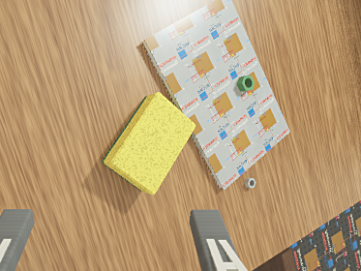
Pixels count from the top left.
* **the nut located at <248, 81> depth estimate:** 0.419 m.
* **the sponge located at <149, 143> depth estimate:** 0.314 m.
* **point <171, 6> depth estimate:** 0.373 m.
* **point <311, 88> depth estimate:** 0.510 m.
